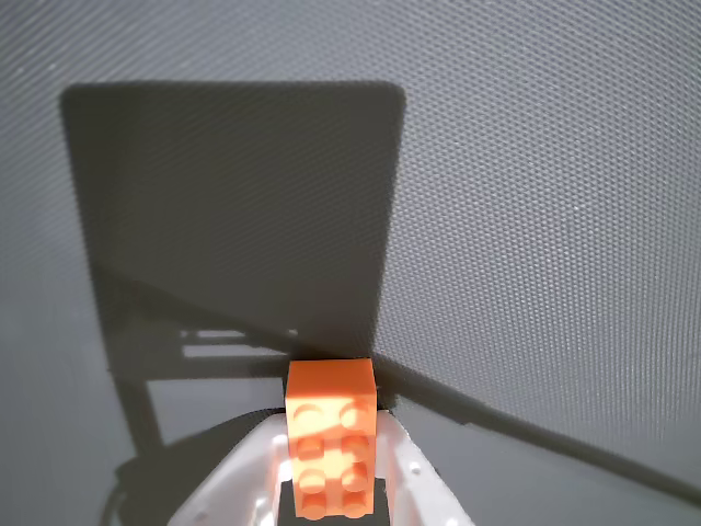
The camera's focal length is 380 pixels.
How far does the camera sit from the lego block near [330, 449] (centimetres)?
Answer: 8.7 cm
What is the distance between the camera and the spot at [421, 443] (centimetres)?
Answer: 9.8 cm
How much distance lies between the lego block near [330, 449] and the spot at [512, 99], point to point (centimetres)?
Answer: 8.0 cm
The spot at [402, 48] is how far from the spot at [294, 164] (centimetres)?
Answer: 2.7 cm
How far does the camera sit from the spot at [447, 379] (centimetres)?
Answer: 9.0 cm
